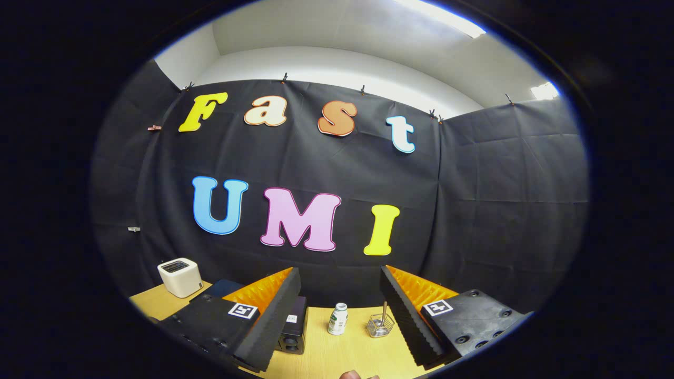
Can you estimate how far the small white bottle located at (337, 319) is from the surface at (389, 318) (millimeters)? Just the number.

239

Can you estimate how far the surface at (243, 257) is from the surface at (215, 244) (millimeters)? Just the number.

165

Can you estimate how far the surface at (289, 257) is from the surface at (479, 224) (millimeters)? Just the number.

925

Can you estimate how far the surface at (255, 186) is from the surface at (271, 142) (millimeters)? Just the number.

243

